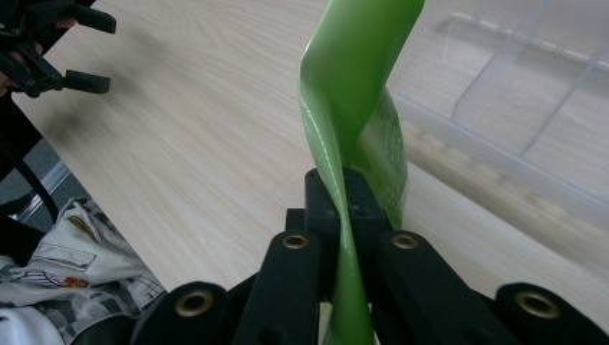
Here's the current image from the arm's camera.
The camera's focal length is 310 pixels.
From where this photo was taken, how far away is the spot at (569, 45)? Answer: 264 mm
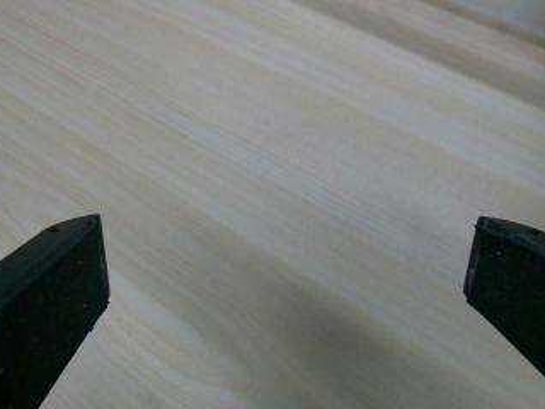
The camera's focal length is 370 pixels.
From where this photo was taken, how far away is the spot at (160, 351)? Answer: 153 mm
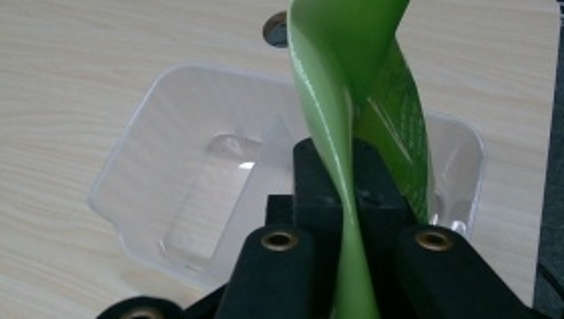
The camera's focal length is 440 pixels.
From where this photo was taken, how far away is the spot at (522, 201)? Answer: 326 mm
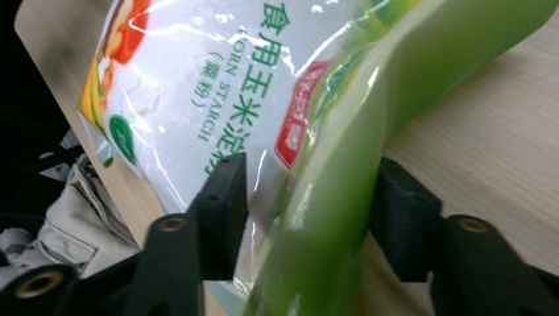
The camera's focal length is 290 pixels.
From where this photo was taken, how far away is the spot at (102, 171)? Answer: 218 mm
